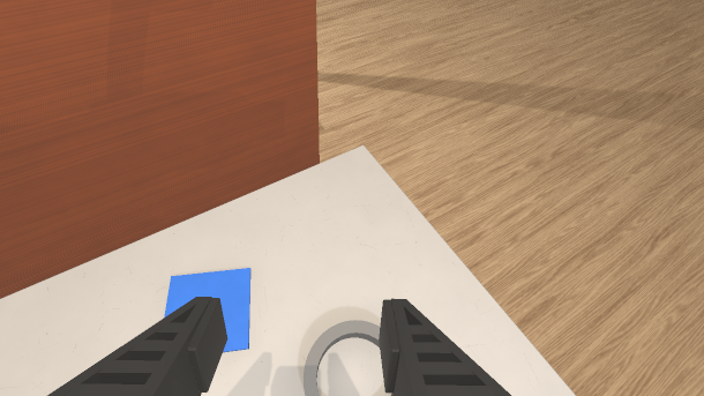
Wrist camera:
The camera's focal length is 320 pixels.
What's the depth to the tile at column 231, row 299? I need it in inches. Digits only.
13.8

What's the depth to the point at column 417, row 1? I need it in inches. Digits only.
94.4

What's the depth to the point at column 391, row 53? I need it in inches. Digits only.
78.7

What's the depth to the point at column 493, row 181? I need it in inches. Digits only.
58.3

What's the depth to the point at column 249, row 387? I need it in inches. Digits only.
12.2

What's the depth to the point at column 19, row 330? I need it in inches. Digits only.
12.7

